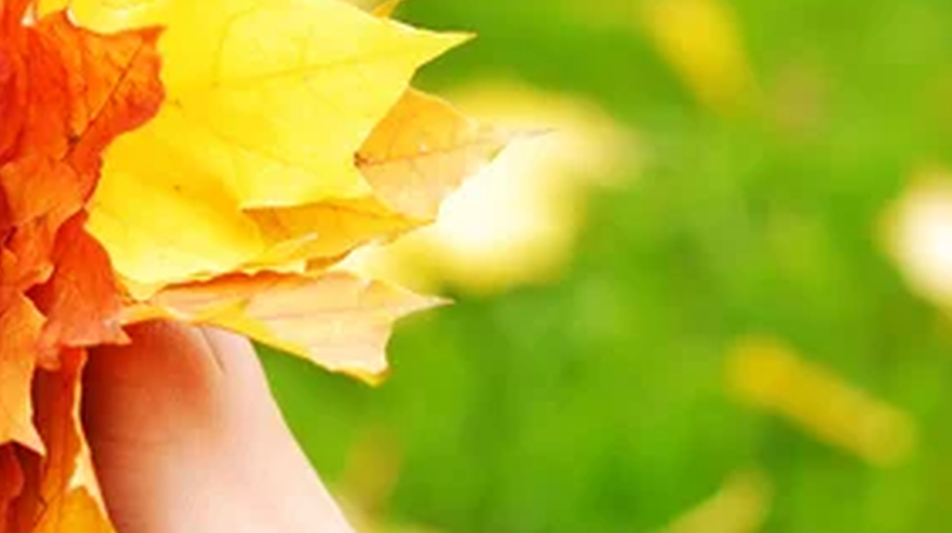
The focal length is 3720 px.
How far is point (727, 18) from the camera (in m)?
1.664
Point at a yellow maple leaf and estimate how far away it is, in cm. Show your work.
Position in the image: (248, 123)
Edges: (113, 258), (369, 15)
Span in the image = sqrt((369 - 113)^2 + (258 - 15)^2) = 353 px
True span ≈ 9.2 cm
Depth = focal length * true span / span in the image = 3720 * 9.2 / 353 = 97.0 cm
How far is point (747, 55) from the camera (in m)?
1.650
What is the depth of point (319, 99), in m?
0.960
